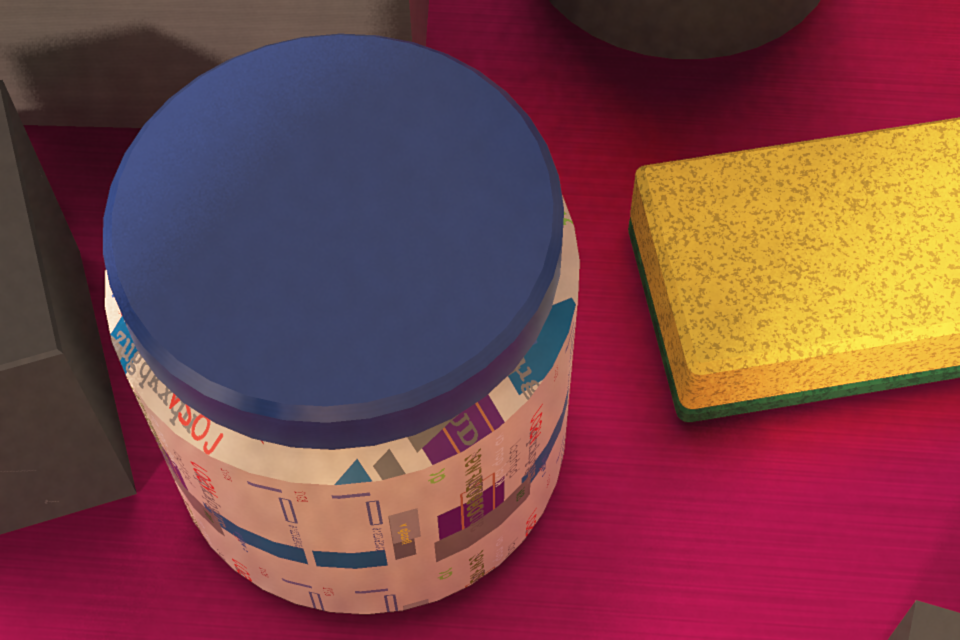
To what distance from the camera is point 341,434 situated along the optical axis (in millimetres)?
261

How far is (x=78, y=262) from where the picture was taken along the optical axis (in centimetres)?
37.2

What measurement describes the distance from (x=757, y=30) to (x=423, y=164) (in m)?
0.160

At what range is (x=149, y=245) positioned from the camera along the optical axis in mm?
272

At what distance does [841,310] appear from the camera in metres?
0.343

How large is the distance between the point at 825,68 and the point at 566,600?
16.4 centimetres

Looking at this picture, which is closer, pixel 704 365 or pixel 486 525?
pixel 486 525

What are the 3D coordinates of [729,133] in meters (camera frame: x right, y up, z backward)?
(0.065, 0.048, -0.400)

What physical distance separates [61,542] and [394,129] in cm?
13.2

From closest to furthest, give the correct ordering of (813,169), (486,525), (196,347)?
1. (196,347)
2. (486,525)
3. (813,169)

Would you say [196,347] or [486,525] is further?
[486,525]

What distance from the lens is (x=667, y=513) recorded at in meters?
0.349

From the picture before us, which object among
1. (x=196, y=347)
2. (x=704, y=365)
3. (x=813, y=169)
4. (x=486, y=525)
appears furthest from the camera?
(x=813, y=169)

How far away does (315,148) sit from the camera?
0.923 ft

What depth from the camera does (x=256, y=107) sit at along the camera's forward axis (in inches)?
11.26

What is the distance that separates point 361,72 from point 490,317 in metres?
0.058

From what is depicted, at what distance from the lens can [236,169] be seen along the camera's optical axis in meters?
0.279

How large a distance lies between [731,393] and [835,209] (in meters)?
0.050

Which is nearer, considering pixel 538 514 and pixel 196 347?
pixel 196 347

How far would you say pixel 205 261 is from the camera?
0.270 metres

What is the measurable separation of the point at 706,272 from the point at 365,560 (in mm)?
104

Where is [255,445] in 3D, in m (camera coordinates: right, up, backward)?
(-0.039, -0.022, -0.270)

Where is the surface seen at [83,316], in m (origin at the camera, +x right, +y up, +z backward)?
(-0.089, 0.001, -0.348)
